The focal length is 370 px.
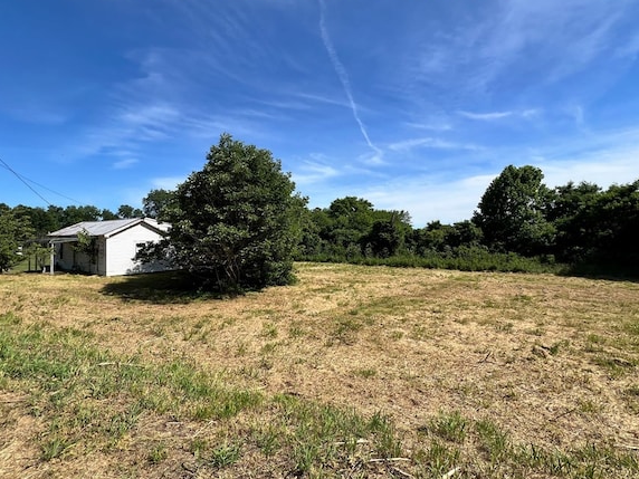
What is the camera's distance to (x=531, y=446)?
9.00 feet

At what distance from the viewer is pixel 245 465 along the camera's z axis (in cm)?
232

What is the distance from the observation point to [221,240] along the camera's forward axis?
405 inches

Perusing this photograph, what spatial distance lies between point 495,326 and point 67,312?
30.0 feet

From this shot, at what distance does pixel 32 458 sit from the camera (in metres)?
2.32

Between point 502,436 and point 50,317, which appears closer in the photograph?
point 502,436

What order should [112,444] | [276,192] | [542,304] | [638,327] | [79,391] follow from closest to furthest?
[112,444]
[79,391]
[638,327]
[542,304]
[276,192]

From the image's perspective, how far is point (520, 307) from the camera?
28.6ft

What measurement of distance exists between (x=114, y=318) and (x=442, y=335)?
6.67m

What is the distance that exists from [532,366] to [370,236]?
20.2 meters

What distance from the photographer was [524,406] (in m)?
3.51

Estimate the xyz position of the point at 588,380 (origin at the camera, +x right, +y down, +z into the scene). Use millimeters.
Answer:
(3030, 1587, 4176)

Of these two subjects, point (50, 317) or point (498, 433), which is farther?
point (50, 317)

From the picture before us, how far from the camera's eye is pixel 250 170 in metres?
11.0

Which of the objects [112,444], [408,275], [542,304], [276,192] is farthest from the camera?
[408,275]

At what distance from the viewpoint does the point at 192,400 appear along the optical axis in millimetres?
3293

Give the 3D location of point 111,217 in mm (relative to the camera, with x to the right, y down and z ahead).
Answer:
(-37575, -4049, 65705)

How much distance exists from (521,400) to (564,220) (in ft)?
66.7

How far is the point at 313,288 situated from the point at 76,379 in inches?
361

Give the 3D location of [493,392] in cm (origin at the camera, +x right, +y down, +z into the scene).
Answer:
(181, 160, 386)

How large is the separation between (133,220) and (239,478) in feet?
57.5

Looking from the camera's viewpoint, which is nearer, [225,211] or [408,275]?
[225,211]

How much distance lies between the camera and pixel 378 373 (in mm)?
4513
